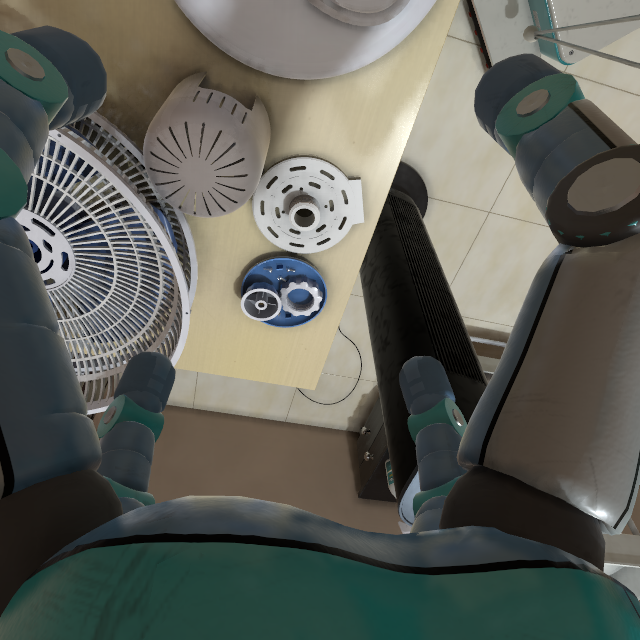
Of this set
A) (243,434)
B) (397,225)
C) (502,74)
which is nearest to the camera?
(502,74)

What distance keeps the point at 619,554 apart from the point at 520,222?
0.930 m

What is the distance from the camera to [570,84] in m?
0.074

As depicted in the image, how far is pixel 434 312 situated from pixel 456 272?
0.757 meters

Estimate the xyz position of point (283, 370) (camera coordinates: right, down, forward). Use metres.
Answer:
(-0.055, 0.076, 0.704)

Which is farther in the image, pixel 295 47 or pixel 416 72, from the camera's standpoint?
pixel 416 72

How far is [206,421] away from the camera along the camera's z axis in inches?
76.83

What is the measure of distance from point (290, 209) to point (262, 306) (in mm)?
137

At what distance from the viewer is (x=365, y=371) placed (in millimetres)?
1864

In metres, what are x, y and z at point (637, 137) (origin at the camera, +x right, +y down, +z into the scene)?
(0.881, -0.506, 1.296)

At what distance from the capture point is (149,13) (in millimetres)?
413

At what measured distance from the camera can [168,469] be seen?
5.735 ft

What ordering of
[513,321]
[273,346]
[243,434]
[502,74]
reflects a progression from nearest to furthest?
[502,74]
[273,346]
[513,321]
[243,434]

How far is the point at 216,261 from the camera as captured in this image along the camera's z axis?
579mm

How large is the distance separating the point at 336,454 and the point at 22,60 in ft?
6.627

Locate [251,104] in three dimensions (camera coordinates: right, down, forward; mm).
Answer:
(-68, -214, 463)

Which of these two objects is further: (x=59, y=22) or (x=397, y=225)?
(x=397, y=225)

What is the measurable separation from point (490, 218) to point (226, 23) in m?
1.209

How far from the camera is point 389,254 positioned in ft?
3.349

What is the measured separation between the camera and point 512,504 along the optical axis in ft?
0.148

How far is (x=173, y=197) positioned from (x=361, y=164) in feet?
0.685

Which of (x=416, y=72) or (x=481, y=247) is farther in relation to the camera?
(x=481, y=247)

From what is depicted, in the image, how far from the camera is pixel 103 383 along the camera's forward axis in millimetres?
550
